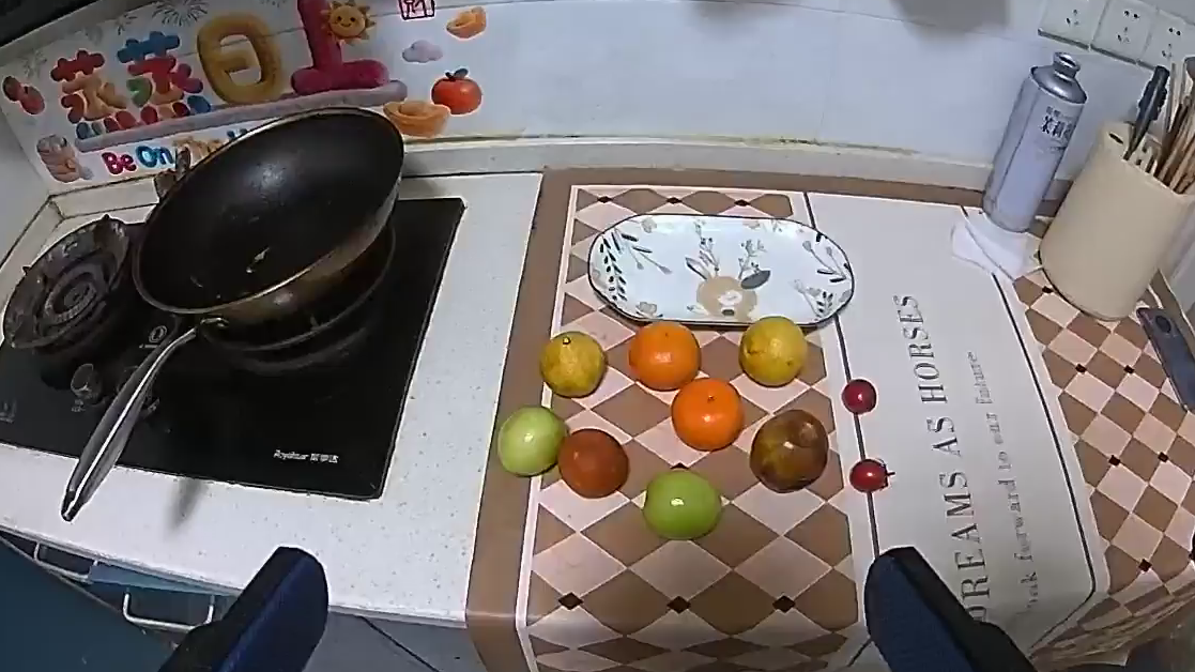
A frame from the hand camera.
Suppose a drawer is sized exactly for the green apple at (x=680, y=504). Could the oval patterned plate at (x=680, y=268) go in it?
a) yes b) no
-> b)
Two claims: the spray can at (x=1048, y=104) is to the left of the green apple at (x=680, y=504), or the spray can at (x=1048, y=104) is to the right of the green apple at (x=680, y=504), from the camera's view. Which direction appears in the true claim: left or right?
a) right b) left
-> a)
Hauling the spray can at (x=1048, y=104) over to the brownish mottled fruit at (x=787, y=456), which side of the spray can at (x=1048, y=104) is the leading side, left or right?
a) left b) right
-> a)
